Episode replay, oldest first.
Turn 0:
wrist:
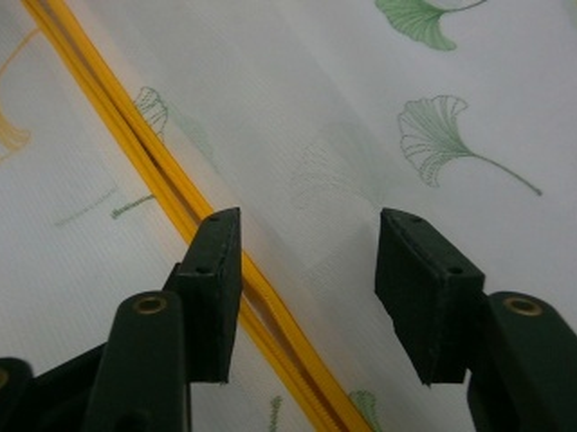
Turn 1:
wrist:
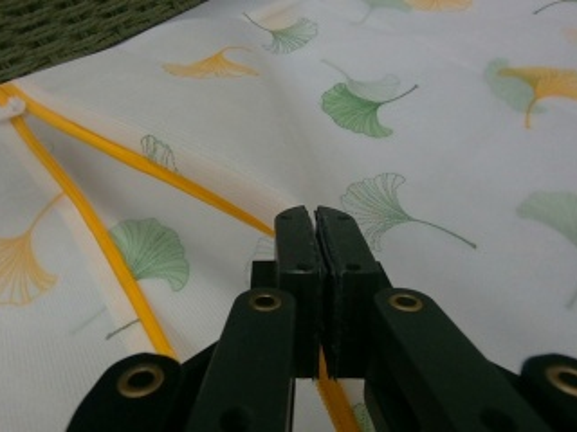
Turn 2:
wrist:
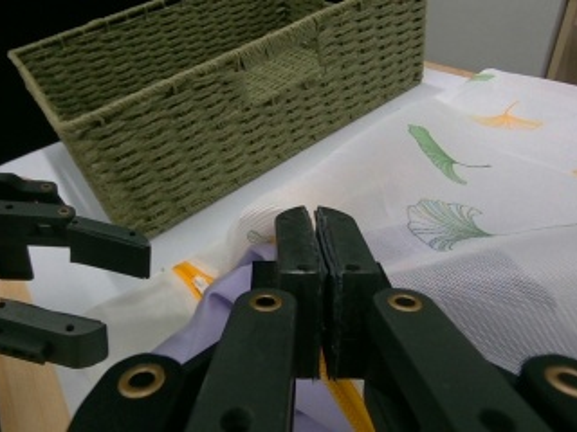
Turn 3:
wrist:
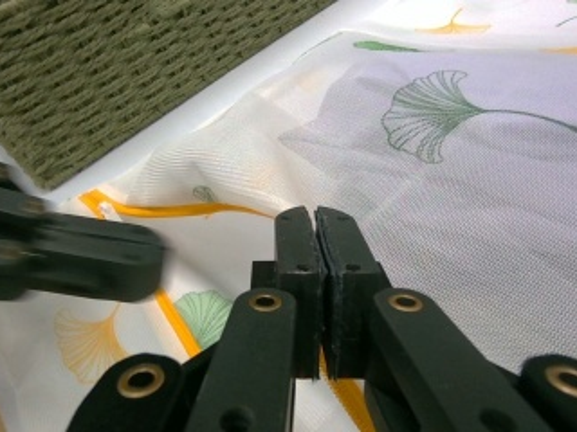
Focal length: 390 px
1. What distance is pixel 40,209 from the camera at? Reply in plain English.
About 12.4cm.
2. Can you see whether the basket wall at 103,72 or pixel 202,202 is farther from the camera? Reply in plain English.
Farther: the basket wall at 103,72
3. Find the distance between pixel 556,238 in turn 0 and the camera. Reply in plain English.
Approximately 13.9cm.
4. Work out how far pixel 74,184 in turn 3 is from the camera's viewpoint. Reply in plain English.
I'd say 29.2cm.
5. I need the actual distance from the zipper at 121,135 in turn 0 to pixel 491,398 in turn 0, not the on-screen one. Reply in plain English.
12.9cm
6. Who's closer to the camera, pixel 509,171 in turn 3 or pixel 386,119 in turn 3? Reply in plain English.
Pixel 509,171 in turn 3 is closest.
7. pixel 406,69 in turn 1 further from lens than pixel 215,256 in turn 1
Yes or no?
Yes
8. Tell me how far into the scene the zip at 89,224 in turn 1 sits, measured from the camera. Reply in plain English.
It's 18.6cm away.
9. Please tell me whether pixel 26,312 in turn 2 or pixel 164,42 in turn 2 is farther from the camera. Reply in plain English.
Pixel 164,42 in turn 2, it's more distant.
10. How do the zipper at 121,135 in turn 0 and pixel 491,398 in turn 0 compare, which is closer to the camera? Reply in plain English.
I'd say pixel 491,398 in turn 0.
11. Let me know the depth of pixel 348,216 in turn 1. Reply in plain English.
Roughly 10.5cm from the viewpoint.
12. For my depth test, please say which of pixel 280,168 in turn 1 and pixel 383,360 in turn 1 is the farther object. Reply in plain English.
That's pixel 280,168 in turn 1.
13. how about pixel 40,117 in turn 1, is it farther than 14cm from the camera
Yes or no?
Yes
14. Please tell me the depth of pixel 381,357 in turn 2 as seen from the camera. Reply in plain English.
7.0cm.
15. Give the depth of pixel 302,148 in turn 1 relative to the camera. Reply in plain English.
About 21.3cm from the camera.
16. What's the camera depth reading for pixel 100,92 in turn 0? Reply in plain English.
Close to 14.2cm.
